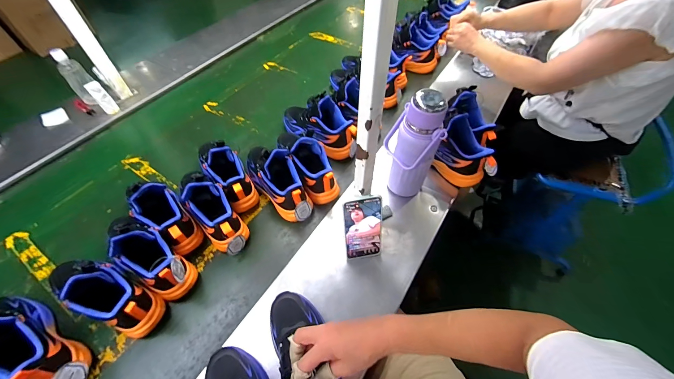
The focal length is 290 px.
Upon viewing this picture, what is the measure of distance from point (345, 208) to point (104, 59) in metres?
0.92

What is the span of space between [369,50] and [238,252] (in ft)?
1.71

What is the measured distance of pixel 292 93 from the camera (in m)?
1.02

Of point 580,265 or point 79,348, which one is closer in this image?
point 79,348

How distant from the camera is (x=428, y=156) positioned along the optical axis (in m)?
0.60

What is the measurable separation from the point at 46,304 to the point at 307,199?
0.57m

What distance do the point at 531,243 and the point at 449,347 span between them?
1.23 m

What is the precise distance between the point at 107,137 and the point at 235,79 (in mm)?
454

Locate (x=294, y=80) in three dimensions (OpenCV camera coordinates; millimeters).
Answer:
(-160, -407, 1075)

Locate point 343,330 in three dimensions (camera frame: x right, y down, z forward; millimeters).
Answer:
(8, 184, 376)

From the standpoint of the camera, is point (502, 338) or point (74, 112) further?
point (74, 112)

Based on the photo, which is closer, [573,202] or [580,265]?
[573,202]

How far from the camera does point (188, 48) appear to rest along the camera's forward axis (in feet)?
4.01

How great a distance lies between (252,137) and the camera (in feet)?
2.92

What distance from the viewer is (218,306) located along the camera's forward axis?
59.1 cm

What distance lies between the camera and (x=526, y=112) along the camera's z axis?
38.35 inches

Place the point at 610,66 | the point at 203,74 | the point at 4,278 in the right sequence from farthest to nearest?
1. the point at 203,74
2. the point at 610,66
3. the point at 4,278

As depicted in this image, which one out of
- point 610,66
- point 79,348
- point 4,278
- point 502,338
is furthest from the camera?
point 610,66

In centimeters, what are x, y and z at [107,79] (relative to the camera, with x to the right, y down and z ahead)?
(-72.9, -35.1, 91.6)

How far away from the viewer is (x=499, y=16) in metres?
0.93

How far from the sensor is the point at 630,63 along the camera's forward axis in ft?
2.23

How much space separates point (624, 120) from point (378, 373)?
3.028ft

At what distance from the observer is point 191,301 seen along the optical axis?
60.3 cm
